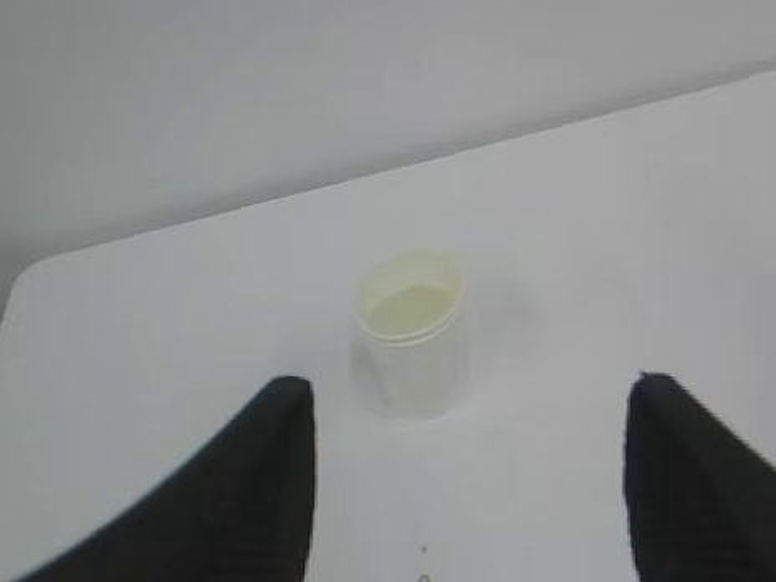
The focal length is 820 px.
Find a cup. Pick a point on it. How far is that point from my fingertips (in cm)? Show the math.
Where the fingertips would meet: at (473, 463), depth ≈ 12.0 cm
Cup: at (408, 305), depth ≈ 52.3 cm
Ahead = object depth − fingertip depth = 52.3 − 12.0 = 40.3 cm
Right of the fingertips ≈ -3.2 cm
Down from the fingertips ≈ 1.9 cm
Total distance = √(ahead² + right² + down²) = √(40.3² + (-3.2)² + 1.9²) = 40.5 cm
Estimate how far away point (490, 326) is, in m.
0.563
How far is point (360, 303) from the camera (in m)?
0.492
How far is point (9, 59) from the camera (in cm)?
60.7
